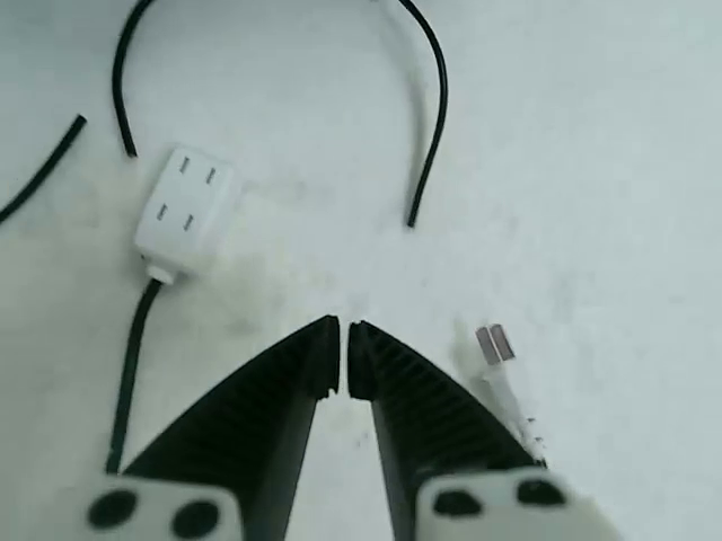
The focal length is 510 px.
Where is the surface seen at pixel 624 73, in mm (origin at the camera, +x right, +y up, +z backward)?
(132, 93, -253)

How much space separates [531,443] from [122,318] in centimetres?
18.1

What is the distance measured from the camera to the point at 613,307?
22.8cm

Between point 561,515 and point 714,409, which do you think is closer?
point 561,515

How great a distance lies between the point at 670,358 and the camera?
0.22m

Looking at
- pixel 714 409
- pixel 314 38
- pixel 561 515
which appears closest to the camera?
pixel 561 515

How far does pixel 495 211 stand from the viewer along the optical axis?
9.32 inches

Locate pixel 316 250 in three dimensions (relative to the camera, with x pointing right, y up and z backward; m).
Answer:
(-0.018, 0.006, -0.232)

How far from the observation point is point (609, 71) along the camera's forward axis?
25.3 cm

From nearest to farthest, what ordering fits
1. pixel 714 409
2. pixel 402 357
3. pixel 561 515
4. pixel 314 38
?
pixel 561 515
pixel 402 357
pixel 714 409
pixel 314 38

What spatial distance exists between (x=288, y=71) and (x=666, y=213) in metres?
0.19

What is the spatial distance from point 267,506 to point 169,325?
0.529 feet

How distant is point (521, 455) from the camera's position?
8.9 cm

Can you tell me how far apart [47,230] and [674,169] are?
296 millimetres

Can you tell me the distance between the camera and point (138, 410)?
221 millimetres

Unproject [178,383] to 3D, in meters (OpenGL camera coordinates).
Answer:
(-0.076, -0.052, -0.223)

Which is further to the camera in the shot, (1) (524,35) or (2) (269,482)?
(1) (524,35)

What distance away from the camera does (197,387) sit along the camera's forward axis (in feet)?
0.73

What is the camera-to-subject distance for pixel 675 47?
0.26 metres

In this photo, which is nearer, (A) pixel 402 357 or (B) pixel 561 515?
(B) pixel 561 515

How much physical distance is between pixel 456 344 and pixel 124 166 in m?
0.18

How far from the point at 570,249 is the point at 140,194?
0.20 meters

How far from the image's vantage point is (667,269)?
23.2 cm
